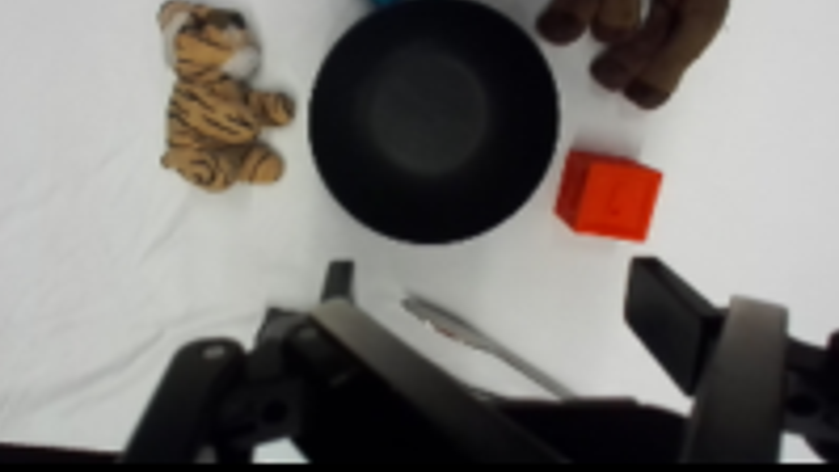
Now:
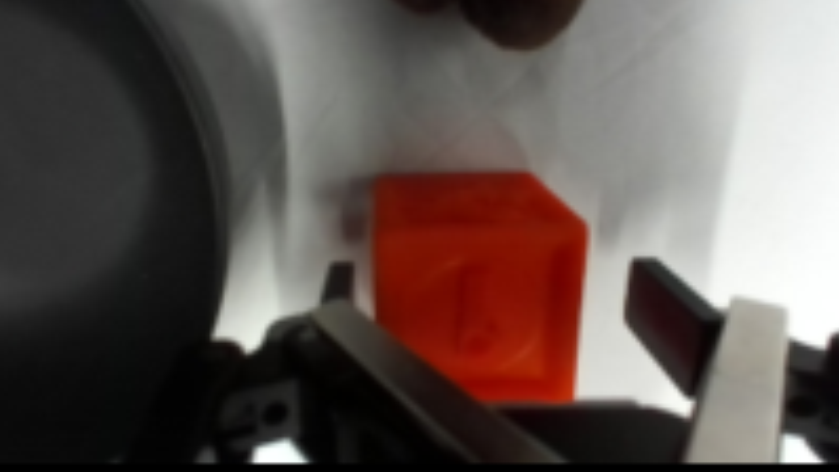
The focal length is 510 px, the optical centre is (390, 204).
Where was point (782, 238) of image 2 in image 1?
[729, 202]
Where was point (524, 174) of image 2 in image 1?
[630, 158]
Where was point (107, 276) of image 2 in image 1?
[451, 173]
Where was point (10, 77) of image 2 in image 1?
[442, 87]
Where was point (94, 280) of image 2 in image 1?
[445, 174]
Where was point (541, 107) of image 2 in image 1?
[642, 132]
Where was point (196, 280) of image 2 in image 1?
[509, 174]
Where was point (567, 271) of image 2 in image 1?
[651, 188]
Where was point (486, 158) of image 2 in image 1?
[616, 149]
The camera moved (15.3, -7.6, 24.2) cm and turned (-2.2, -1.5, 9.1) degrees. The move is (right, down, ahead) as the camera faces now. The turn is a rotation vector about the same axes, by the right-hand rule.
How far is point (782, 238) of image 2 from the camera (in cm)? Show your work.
Match in image 1: (729, 202)
Lens distortion: small
Corrected for the turn = (729, 202) rotated by (2.2, 1.5, -9.1) degrees = (743, 126)
Parallax in y = 126 - 238 = -112 px
Pixels from centre = 126 - 204 = -78 px
Depth = (focal length * move down - pixels from centre * move ahead) / parallax = (510 * (-7.6) - (-78) * 24.2) / (-112) = (-3876 - (-1887.6)) / (-112) = -1988.4 / (-112) = 17.8 cm
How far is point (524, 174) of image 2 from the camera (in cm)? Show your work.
Match in image 1: (630, 158)
Lens distortion: small
Corrected for the turn = (630, 158) rotated by (2.2, 1.5, -9.1) degrees = (636, 98)
Parallax in x = 636 - 524 = 112 px
Pixels from centre = 636 - 390 = 246 px
Depth = (focal length * move right - pixels from centre * move ahead) / parallax = (510 * 15.3 - 246 * 24.2) / 112 = (7803 - 5953.2) / 112 = 1849.8 / 112 = 16.5 cm
